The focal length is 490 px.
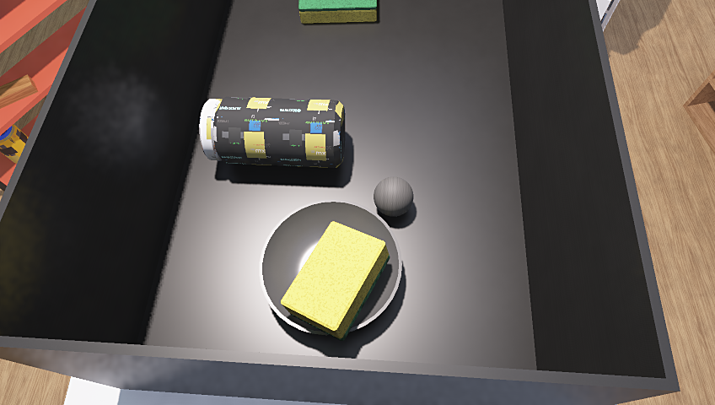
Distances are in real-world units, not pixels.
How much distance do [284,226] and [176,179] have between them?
0.148 meters

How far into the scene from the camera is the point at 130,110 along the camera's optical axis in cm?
45.5

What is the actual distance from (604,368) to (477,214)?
0.237 metres

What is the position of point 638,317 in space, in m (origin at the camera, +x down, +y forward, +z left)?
(0.066, 0.283, -0.162)

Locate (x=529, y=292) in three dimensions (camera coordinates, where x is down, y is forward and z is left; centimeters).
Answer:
(9.0, 49.5, -17.4)

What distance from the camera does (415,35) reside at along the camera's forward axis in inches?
26.03

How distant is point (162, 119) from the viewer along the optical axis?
52.0 cm

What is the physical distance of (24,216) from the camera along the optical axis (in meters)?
0.329

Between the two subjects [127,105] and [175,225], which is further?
[175,225]

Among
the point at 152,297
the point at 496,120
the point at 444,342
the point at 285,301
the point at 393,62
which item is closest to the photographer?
the point at 285,301

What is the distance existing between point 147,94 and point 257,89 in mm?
167

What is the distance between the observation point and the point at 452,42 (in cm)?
65.3

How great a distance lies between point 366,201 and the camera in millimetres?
550

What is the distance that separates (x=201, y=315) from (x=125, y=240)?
0.105m

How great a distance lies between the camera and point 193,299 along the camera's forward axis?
505 millimetres

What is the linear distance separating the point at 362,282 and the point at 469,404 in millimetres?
134

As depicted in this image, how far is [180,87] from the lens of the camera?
0.562 metres

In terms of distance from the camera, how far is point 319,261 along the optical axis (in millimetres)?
464

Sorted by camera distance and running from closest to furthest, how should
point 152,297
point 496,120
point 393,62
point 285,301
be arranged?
point 285,301
point 152,297
point 496,120
point 393,62

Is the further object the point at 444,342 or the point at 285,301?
the point at 444,342

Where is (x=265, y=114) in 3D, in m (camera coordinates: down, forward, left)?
(-0.093, 0.517, 0.097)

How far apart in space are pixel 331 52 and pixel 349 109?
0.097 meters

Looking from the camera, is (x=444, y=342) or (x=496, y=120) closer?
(x=444, y=342)
